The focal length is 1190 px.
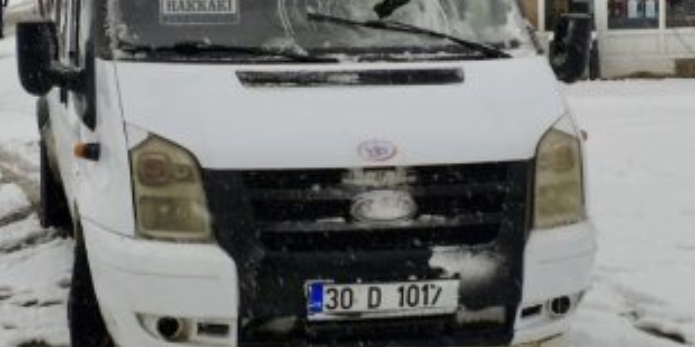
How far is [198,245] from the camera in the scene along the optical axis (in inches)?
168

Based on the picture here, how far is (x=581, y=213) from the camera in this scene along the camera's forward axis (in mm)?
4736

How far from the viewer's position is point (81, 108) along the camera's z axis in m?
4.95

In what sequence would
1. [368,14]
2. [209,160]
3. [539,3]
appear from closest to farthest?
[209,160] < [368,14] < [539,3]

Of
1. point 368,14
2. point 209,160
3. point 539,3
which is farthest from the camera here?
point 539,3

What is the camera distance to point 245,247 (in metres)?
4.26

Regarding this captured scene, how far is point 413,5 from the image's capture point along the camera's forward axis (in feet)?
16.8

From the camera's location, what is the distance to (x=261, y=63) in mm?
4711

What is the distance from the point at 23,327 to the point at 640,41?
35.9 feet

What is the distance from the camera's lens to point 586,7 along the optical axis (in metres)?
15.4

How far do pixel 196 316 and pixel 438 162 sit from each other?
3.40 feet

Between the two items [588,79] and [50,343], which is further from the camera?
[588,79]

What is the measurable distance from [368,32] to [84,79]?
3.92ft

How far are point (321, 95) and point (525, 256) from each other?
978mm

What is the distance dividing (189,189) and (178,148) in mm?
152

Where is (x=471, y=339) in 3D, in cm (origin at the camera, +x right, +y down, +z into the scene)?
(47, 62, 450)

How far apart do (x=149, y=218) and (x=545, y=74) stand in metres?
1.73

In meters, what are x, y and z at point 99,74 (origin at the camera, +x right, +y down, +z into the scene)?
(-0.99, -0.40, 4.77)

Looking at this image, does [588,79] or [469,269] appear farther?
[588,79]

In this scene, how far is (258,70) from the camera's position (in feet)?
15.1

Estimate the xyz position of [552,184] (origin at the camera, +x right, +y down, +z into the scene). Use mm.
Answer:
(792, 43, 4599)

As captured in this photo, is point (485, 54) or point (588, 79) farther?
point (588, 79)

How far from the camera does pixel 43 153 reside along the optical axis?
8118mm
